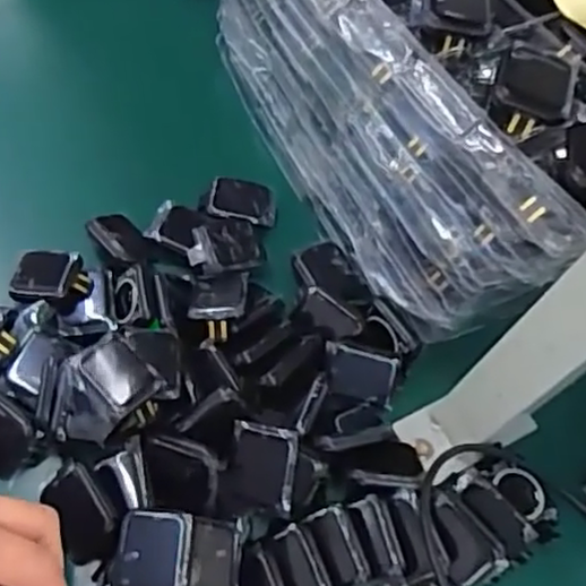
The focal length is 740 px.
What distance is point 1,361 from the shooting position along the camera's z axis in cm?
41.9

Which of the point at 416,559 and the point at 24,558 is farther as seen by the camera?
the point at 416,559

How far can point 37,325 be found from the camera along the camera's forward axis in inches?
17.22

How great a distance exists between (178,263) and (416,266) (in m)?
0.149

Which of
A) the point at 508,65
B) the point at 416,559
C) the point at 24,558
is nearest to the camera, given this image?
the point at 24,558

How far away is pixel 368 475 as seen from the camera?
422 mm

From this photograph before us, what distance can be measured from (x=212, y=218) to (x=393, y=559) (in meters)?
0.228

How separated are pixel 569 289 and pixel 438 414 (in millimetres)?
169

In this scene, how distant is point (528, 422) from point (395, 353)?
0.294 feet

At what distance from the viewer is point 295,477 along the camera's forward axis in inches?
16.52

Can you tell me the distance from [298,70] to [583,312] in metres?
0.245

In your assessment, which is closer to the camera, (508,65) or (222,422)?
(508,65)

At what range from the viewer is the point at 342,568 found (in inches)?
15.76

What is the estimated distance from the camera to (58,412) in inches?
15.49

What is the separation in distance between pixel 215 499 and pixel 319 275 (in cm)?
15.8

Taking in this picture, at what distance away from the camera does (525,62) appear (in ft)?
1.232

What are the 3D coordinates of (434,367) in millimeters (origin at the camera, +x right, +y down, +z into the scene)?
(84, 43, 474)

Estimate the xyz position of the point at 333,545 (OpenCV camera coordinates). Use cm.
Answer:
(1.8, 12.8, 40.2)

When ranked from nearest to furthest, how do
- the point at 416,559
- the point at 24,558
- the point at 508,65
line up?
the point at 24,558, the point at 508,65, the point at 416,559

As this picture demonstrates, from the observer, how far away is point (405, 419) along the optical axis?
1.537ft

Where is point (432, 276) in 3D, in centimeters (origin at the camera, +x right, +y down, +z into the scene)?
(7.9, -1.1, 44.6)

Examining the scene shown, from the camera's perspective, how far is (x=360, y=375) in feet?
1.504
